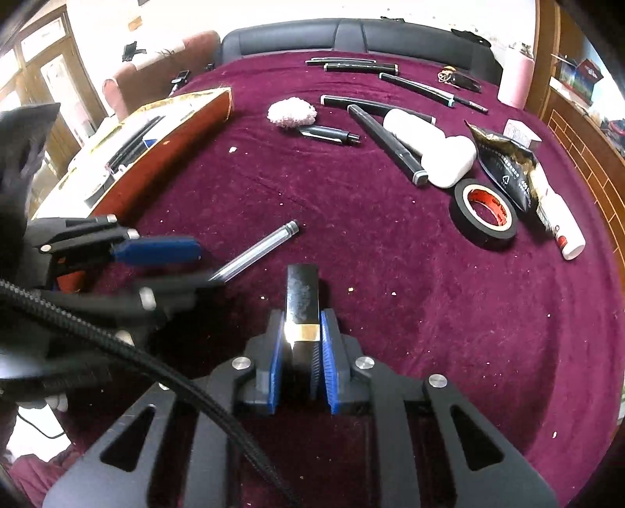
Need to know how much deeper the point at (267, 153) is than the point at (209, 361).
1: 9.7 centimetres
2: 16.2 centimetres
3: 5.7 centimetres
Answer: 1
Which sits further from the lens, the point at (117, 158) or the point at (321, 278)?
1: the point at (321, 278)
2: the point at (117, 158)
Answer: 2
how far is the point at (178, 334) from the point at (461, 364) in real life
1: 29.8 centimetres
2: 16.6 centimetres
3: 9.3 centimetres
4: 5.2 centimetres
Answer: 2
